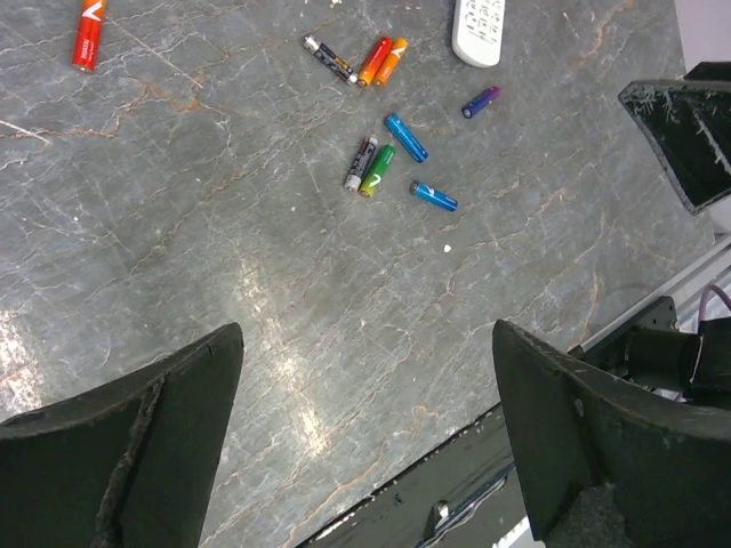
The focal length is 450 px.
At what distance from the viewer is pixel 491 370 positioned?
0.399 meters

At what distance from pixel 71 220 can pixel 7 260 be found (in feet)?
0.115

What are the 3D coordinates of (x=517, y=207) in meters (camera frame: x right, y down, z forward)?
(0.135, -0.063, 0.416)

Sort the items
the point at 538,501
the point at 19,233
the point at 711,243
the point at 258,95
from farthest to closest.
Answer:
1. the point at 711,243
2. the point at 258,95
3. the point at 19,233
4. the point at 538,501

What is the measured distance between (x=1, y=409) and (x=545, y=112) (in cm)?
47.3

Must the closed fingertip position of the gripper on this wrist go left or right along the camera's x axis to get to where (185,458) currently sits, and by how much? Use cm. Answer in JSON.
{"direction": "left", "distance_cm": 4.1}

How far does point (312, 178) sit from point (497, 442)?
0.281 m

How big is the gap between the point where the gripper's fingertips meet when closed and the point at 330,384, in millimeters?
181

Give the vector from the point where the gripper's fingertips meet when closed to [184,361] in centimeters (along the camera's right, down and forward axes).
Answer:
(-4.3, 0.1, -4.3)

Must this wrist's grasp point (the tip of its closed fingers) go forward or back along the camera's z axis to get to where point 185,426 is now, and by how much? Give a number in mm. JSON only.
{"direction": "back", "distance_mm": 48}

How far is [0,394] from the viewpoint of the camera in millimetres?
224

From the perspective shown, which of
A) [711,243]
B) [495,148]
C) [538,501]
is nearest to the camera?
[538,501]

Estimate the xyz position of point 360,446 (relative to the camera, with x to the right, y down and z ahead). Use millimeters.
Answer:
(-9, 127, 331)

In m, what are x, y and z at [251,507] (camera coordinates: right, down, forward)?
(-0.079, 0.152, 0.290)

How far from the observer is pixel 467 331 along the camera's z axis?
1.260 ft

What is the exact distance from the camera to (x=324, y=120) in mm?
315

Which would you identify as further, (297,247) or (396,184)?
(396,184)

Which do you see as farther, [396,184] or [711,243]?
[711,243]

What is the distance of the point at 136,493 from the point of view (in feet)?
0.265

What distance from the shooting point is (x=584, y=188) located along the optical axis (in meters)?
0.467

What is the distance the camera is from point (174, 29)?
0.868ft

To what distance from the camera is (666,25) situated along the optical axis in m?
0.552

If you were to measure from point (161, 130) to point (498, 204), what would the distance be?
277mm

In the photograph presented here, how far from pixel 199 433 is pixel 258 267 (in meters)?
0.189

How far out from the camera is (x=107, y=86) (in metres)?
0.247

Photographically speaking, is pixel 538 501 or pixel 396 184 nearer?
pixel 538 501

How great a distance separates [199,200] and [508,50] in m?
0.313
